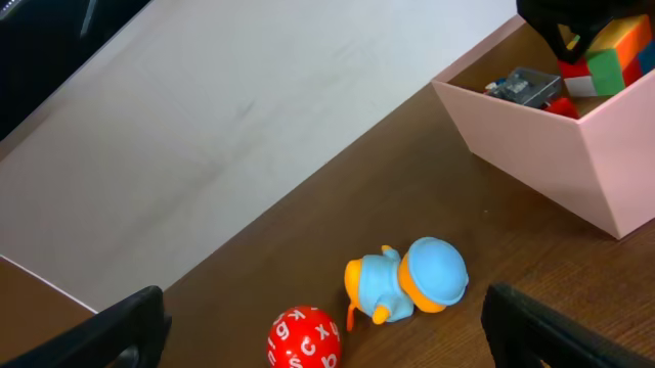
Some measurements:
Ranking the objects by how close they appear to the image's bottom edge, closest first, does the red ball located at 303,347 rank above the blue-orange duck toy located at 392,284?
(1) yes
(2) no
(1)
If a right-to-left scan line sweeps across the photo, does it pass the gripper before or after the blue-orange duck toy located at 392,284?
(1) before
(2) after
(2)
